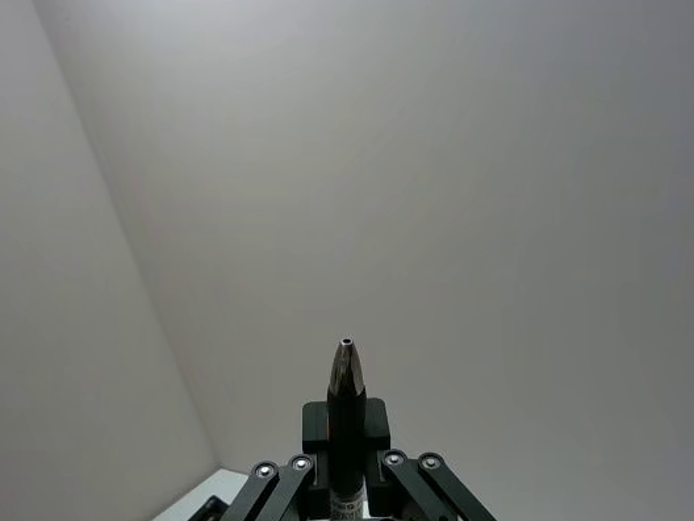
The real-world distance between point [575, 455] and point [67, 496] is approximately 681 millimetres.
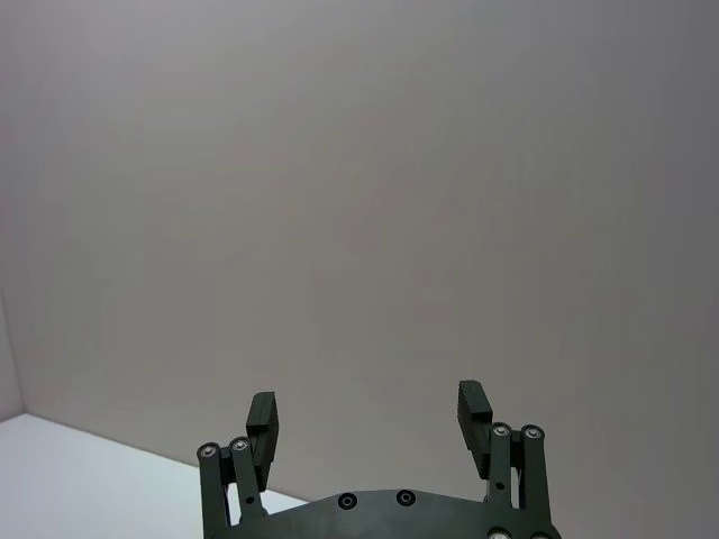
The real-world distance between point [393, 293] and point [361, 66] is approximately 196 millimetres.
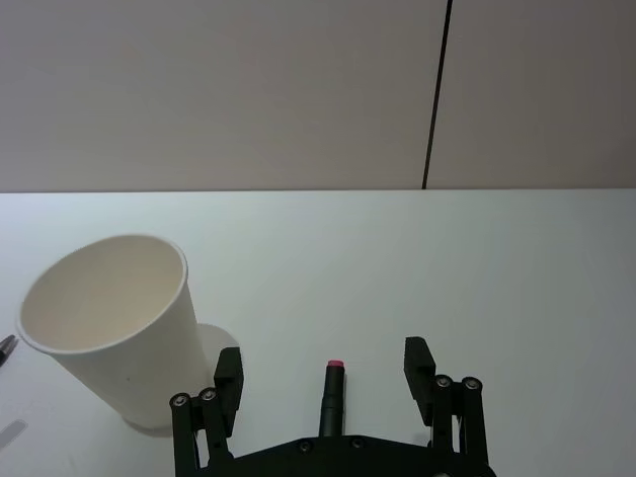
The real-world distance between point [17, 414] and point [523, 170] is approximately 516 millimetres.
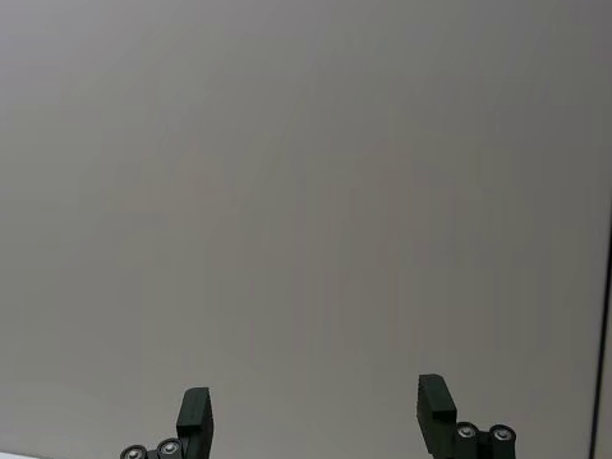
The real-world distance between point [64, 362] and point [492, 182] is approximately 469 millimetres.
